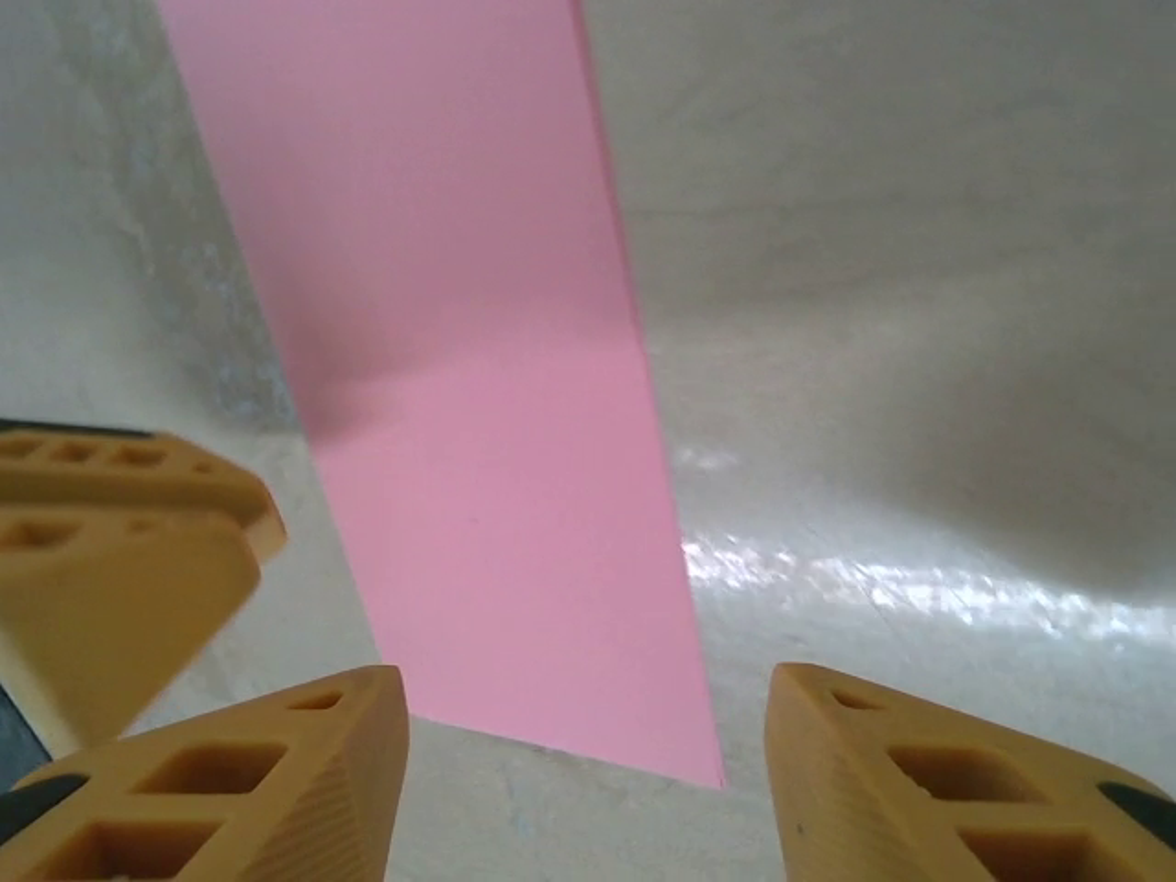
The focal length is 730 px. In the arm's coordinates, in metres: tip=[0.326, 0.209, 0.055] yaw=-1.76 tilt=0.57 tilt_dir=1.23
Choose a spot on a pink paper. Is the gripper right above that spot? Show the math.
Pink paper: pixel (407, 151)
Where the gripper would land: (727, 546)
Error right in the image ≈ -0.069 m
Error up in the image ≈ 0.065 m
Image right, in the arm's axes = (cos(yaw), sin(yaw)) = (cos(-1.76), sin(-1.76)) = (-0.188, -0.982)
Image up, in the arm's axes = (-sin(yaw), cos(yaw)) = (0.982, -0.188)
Move = error right × image right + error up × image up = -0.069 × (-0.188, -0.982) + 0.065 × (0.982, -0.188) = (0.077, 0.056) m
Target = tip + move = (0.326, 0.209) + (0.077, 0.056) = (0.403, 0.265) m
Distance to move = √(0.077² + 0.056²) = 0.095 m
Lined up (within 0.02 m)? 0.095 ≥ 0.02, so no
